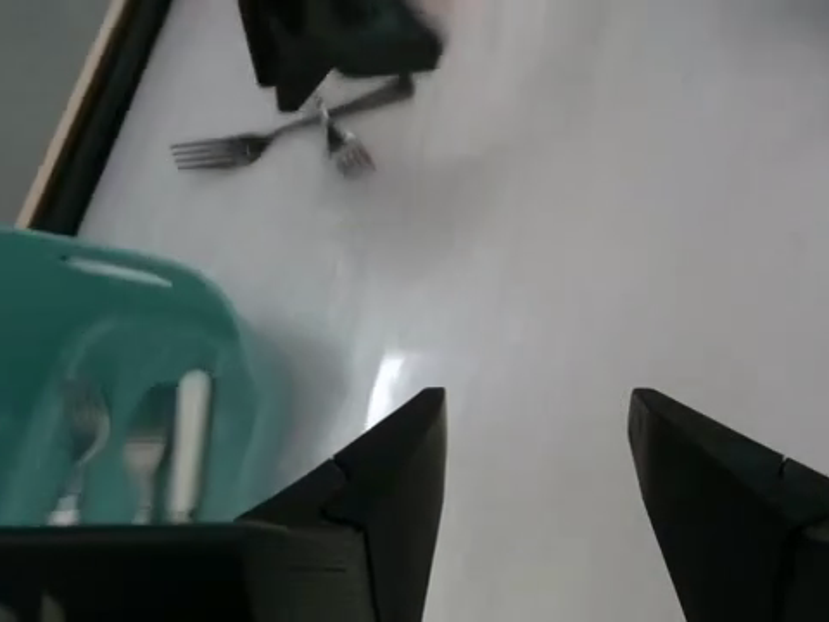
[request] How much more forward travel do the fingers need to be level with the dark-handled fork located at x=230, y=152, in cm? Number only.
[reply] 32.4
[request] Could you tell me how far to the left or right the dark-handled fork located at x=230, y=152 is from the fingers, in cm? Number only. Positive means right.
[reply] -19.8
